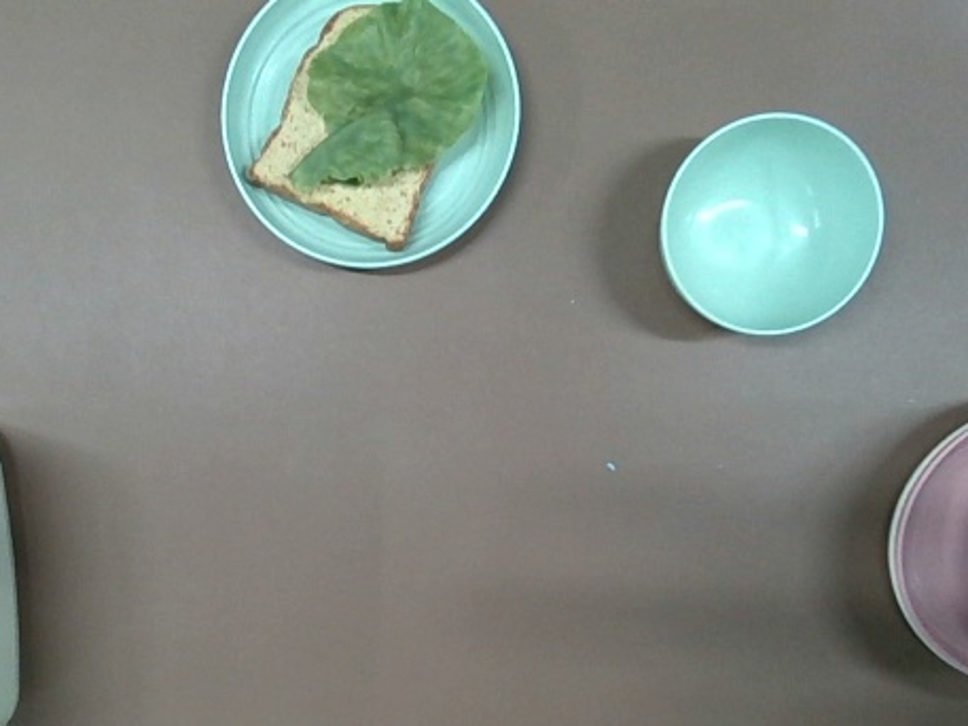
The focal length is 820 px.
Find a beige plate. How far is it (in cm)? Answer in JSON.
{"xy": [899, 568], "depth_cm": 54.3}
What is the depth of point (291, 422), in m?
0.587
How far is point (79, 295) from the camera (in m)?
0.588
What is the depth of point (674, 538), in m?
0.578
